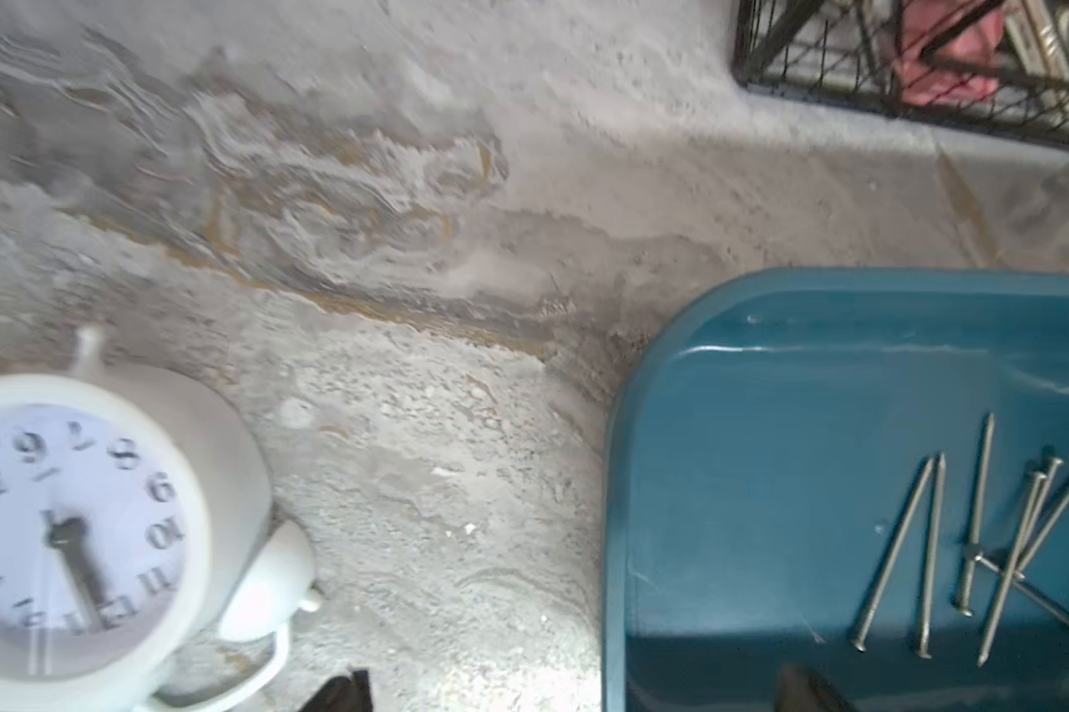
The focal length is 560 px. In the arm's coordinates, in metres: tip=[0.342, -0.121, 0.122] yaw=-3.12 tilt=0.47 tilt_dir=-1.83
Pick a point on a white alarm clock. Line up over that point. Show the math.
White alarm clock: pixel (37, 547)
Spot straight below the gripper: (534, 513)
Offset right in the image: about -0.140 m
Offset up in the image: about 0.003 m
Image right, in the arm's axes = (cos(yaw), sin(yaw)) = (cos(-3.12), sin(-3.12)) = (-1.000, -0.022)
Image up, in the arm's axes = (-sin(yaw), cos(yaw)) = (0.022, -1.000)
Move = offset right * image right + offset up * image up = -0.140 * (-1.000, -0.022) + 0.003 * (0.022, -1.000) = (0.140, 0.000) m
Target = tip + move = (0.342, -0.121) + (0.140, 0.000) = (0.482, -0.121) m
Length of the move = sqrt(0.140^2 + 0.000^2) = 0.140 m
Lined up before the move (within 0.02 m)? 0.140 >= 0.02, so no
